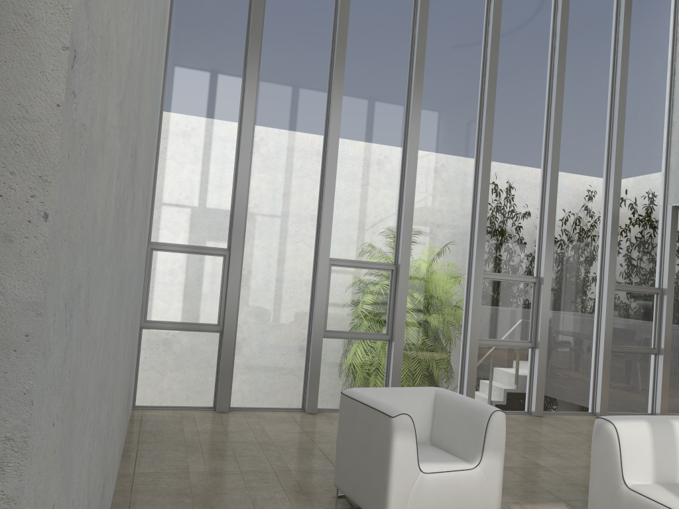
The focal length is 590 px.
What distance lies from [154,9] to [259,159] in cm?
303

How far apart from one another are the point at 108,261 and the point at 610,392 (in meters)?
7.03

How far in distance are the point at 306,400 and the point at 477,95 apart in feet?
13.0

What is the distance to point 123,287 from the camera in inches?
106

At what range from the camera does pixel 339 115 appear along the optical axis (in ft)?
20.4

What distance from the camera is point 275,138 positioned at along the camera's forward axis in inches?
242

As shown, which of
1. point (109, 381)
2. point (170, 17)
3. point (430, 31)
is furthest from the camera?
point (430, 31)

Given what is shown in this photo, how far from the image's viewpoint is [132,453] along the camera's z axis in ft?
14.3

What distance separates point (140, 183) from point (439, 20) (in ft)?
15.2

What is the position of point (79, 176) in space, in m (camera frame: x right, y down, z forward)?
(-0.48, -0.14, 1.09)

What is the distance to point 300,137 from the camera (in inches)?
245

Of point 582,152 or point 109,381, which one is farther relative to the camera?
point 582,152

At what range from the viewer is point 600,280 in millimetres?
7285

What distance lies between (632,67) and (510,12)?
185cm

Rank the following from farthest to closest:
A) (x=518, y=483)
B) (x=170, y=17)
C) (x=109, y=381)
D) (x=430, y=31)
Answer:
(x=430, y=31), (x=170, y=17), (x=518, y=483), (x=109, y=381)

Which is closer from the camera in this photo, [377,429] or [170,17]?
[377,429]

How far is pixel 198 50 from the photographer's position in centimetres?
594

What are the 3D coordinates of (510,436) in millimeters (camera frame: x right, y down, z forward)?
(1683, 1794, 5797)

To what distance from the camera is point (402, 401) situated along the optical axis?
152 inches

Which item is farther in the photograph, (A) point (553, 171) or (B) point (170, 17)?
(A) point (553, 171)

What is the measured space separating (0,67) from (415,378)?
6.08 m

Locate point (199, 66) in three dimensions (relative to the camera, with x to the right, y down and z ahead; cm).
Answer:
(-142, -190, 594)

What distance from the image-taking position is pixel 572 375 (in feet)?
23.5
